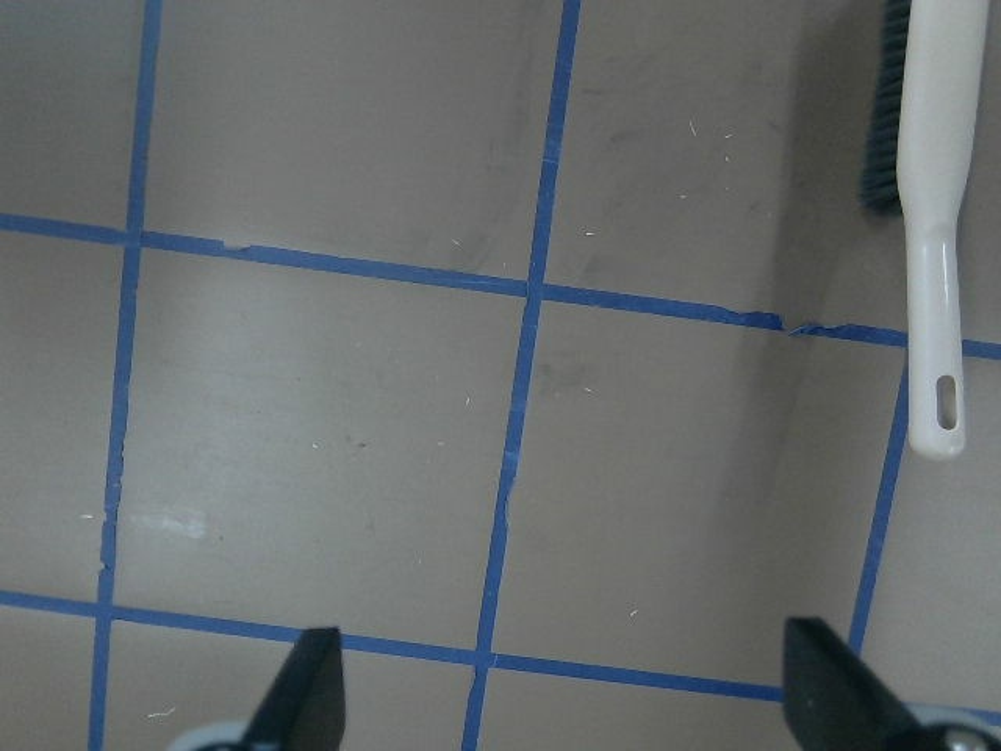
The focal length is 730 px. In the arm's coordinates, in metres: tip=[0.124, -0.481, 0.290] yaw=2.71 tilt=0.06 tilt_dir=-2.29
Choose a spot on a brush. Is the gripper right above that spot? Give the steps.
Brush: pixel (939, 190)
Where the gripper would land: (520, 447)
Gap right in the image ≈ 0.225 m
Gap up in the image ≈ 0.141 m
Image right, in the arm's axes = (cos(yaw), sin(yaw)) = (cos(2.71), sin(2.71)) = (-0.908, 0.418)
Image up, in the arm's axes = (-sin(yaw), cos(yaw)) = (-0.418, -0.908)
Move = gap right * image right + gap up * image up = 0.225 * (-0.908, 0.418) + 0.141 * (-0.418, -0.908) = (-0.263, -0.034) m
Goal = tip + move = (0.124, -0.481) + (-0.263, -0.034) = (-0.139, -0.515) m
Length of the move = sqrt((-0.263)^2 + (-0.034)^2) = 0.265 m
Lined up (within 0.02 m)? 0.265 >= 0.02, so no
